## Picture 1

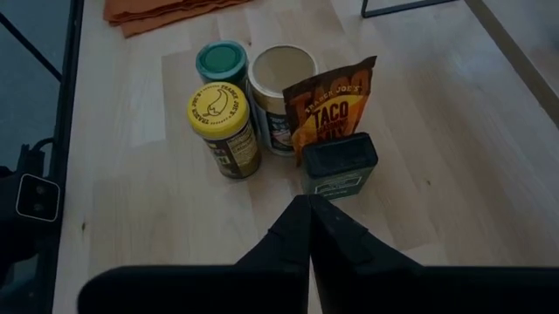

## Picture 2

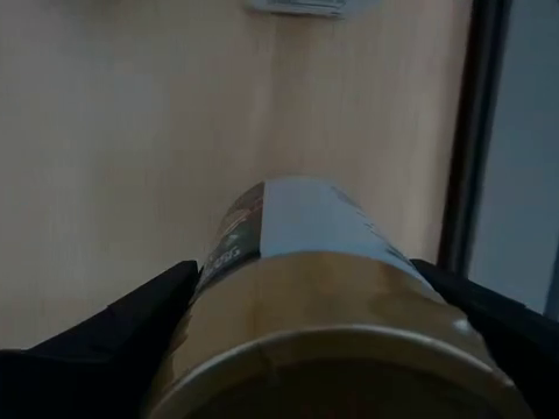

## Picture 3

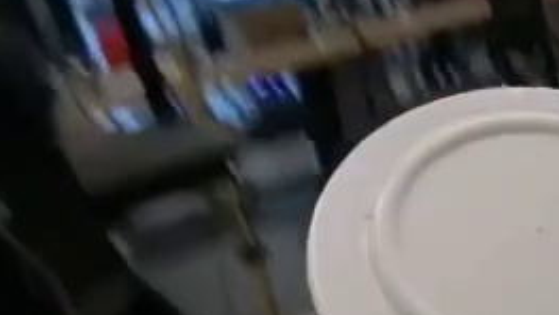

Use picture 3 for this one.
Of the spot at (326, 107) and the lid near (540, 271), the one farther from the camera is the spot at (326, 107).
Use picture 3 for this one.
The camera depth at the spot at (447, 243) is 0.07 meters.
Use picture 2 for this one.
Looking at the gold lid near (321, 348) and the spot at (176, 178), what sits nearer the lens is the gold lid near (321, 348).
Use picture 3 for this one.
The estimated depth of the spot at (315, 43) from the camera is 2.90 meters.
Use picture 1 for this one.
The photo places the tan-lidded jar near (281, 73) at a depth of 0.23 meters.
